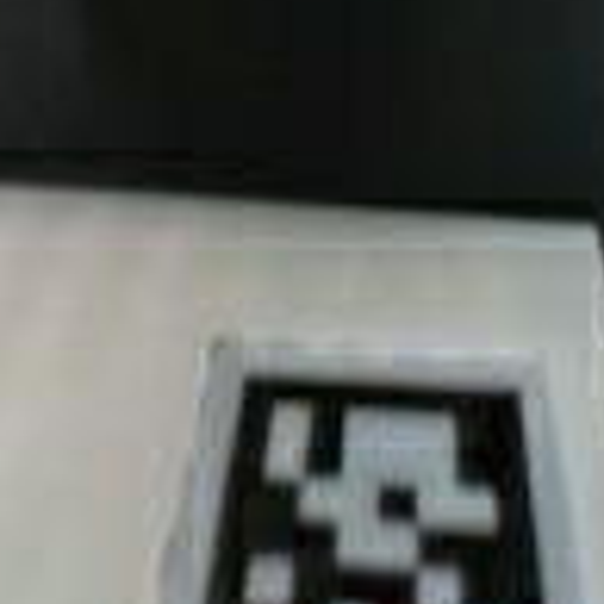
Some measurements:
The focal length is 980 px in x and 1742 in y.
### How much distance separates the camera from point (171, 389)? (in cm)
About 7.0 cm.

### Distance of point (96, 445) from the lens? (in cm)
Looks like 6.7 cm.

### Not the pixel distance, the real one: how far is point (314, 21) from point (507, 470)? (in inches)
Roughly 1.1 in.

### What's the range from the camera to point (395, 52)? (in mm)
Estimated at 81 mm.

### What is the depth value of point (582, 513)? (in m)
Roughly 0.061 m from the viewpoint.

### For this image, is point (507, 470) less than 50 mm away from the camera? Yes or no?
No.

